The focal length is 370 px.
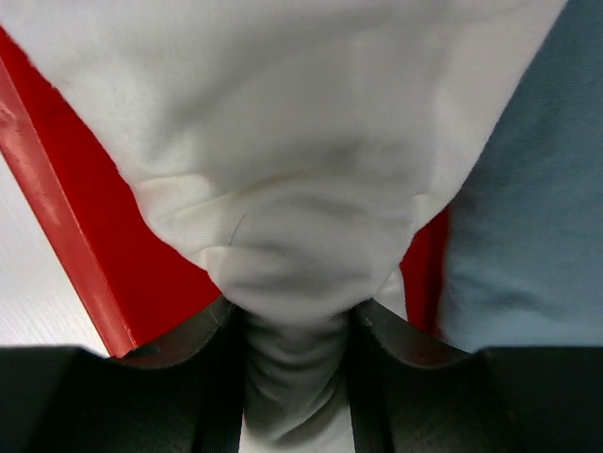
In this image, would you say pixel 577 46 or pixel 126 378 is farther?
pixel 577 46

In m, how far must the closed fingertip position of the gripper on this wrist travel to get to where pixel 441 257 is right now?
0.086

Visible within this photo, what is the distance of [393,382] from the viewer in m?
0.061

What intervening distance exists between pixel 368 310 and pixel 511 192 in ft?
0.218

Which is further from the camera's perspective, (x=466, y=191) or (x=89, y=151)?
(x=466, y=191)

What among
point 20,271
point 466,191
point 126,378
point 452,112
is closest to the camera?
point 126,378

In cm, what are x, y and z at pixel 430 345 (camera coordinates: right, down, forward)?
(2.7, 2.5, 7.7)

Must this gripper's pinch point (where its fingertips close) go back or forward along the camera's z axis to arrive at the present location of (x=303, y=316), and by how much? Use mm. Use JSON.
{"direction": "back", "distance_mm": 48}

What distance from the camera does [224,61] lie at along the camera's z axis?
0.083 meters

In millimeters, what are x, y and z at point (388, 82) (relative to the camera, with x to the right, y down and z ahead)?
(22, -36, 91)

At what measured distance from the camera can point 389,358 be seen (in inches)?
2.60

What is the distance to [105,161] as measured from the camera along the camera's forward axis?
0.108 m

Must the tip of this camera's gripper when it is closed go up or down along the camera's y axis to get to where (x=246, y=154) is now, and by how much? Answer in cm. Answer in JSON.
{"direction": "up", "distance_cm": 4.0}

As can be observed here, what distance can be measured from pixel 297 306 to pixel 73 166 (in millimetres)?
72

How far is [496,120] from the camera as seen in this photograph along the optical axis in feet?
0.342

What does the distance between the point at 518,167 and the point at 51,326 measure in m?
0.271

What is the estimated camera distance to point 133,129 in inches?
3.57

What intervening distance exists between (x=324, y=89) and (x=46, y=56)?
0.063 m

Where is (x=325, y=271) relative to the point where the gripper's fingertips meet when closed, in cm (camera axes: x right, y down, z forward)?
(0.9, -0.9, -4.6)

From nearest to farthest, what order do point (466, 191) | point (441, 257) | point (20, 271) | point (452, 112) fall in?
point (452, 112) < point (466, 191) < point (441, 257) < point (20, 271)

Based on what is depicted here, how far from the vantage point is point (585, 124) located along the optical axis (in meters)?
0.100

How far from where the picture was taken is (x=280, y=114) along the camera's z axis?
0.091 meters

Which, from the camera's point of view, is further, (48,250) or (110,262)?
(48,250)

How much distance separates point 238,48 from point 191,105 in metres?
0.017

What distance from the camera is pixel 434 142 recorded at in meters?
0.103

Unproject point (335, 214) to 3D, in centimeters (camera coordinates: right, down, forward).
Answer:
(1.0, -0.4, 10.3)

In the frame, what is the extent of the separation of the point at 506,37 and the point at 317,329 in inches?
3.49
